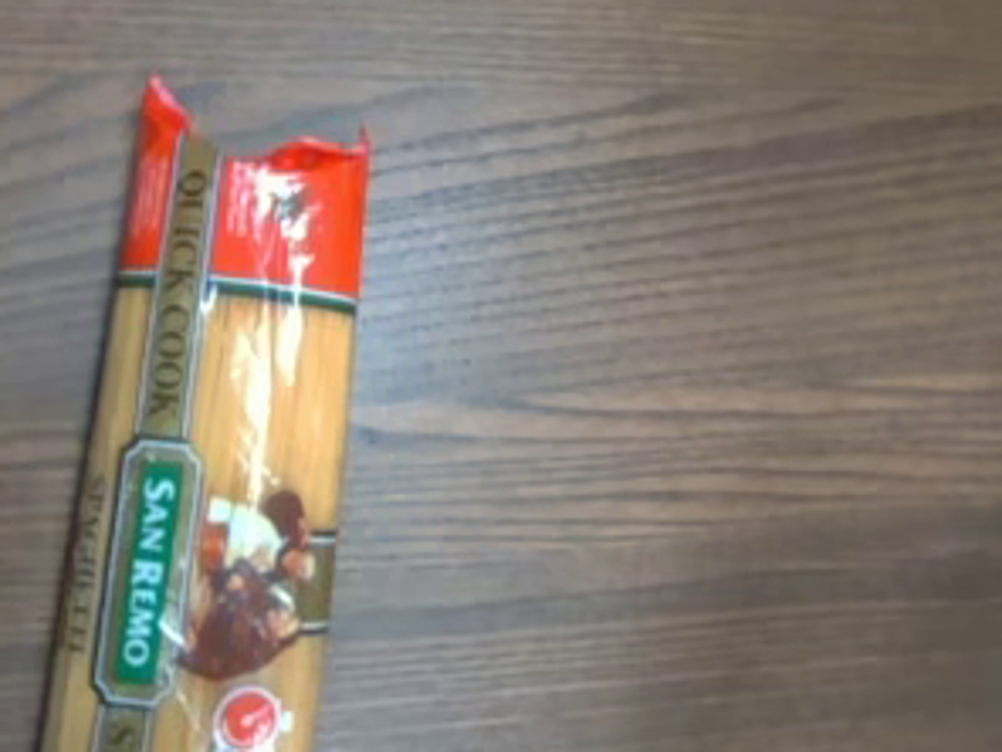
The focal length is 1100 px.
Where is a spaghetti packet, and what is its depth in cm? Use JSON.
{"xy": [177, 750], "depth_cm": 32.7}
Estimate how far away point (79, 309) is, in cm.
37.6
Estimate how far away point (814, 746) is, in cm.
42.0
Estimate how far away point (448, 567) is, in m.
0.394
